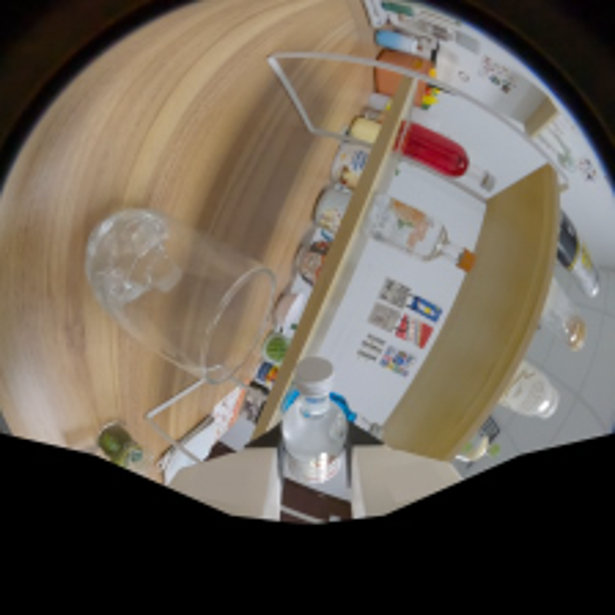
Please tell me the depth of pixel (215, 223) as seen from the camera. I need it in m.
0.251 meters.

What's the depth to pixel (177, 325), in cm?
8.2 centimeters.

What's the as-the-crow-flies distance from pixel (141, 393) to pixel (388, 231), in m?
0.319 meters.

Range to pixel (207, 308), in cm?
8.1 centimeters.

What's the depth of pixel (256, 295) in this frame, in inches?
5.2 inches.

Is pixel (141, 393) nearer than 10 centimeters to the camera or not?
Nope.

